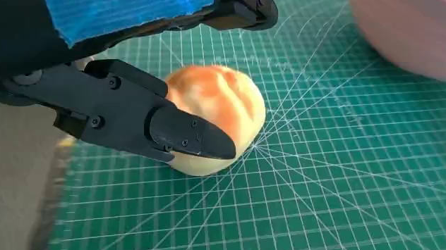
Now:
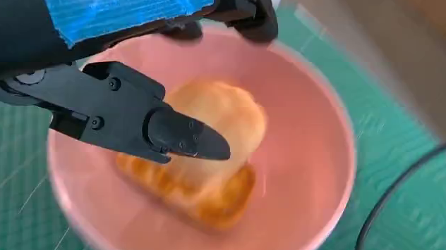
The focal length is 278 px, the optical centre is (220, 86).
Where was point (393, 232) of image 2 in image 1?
out of view
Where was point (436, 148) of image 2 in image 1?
out of view
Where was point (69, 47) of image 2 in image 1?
on the gripper
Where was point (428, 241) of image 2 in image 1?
out of view
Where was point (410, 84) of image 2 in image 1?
out of view
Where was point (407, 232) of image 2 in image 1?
out of view
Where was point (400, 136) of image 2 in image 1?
out of view
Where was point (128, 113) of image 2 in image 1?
on the gripper
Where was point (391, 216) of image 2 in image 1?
out of view
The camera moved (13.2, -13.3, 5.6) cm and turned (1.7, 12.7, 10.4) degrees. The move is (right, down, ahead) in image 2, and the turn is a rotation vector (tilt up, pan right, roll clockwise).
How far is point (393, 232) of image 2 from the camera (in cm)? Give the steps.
In image 1: out of view, so can't triangulate
Estimated depth ≈ 23.4 cm
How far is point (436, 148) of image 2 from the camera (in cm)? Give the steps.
In image 1: out of view, so can't triangulate
Estimated depth ≈ 30.2 cm
